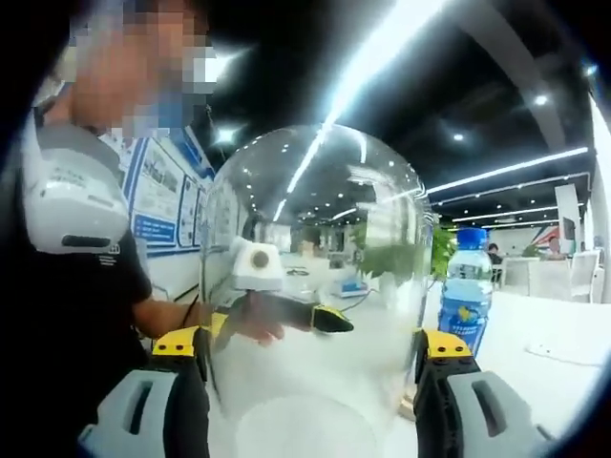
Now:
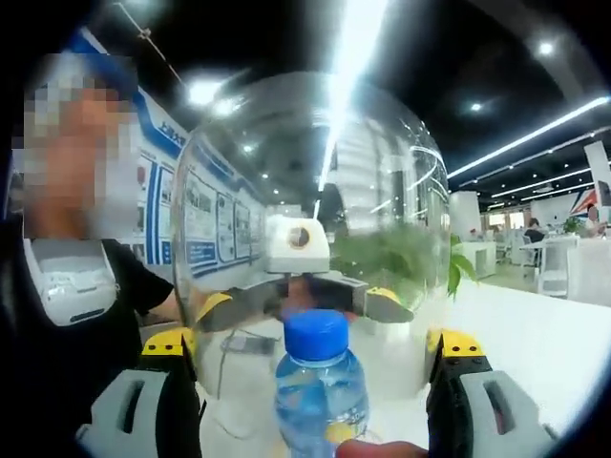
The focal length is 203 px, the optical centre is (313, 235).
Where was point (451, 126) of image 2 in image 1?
[428, 150]
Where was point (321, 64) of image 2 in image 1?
[328, 70]
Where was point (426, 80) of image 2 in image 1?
[418, 106]
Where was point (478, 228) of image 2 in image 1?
hidden
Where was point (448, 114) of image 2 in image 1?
[428, 140]
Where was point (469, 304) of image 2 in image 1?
hidden
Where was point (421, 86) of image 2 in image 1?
[412, 110]
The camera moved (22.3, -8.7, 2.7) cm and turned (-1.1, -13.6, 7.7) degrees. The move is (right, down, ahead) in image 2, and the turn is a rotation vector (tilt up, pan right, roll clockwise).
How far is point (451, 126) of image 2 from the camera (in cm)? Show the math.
Match in image 1: (428, 150)
Lens distortion: too large to triangulate
Estimated depth ≈ 227.9 cm
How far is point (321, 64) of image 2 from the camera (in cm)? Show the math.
Match in image 1: (328, 70)
Lens distortion: too large to triangulate
Estimated depth ≈ 154.4 cm
